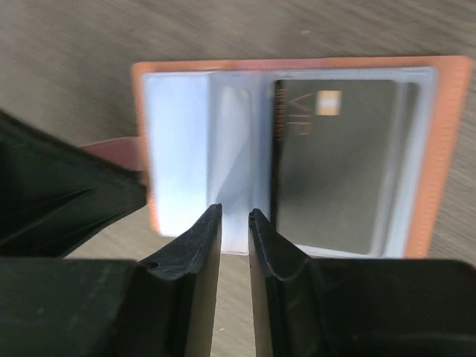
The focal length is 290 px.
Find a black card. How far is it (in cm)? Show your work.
Position in the image: (335, 126)
Edges: (339, 250), (347, 80)
Span in pixels = sqrt((347 - 339)**2 + (250 - 80)**2) = 170 px
Physical span ~ 8.4 cm
Depth = focal length * physical span / span in pixels = 290 * 8.4 / 170 = 14.3 cm
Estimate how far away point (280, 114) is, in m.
0.139
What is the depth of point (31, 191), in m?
0.122
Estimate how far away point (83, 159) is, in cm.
13.4
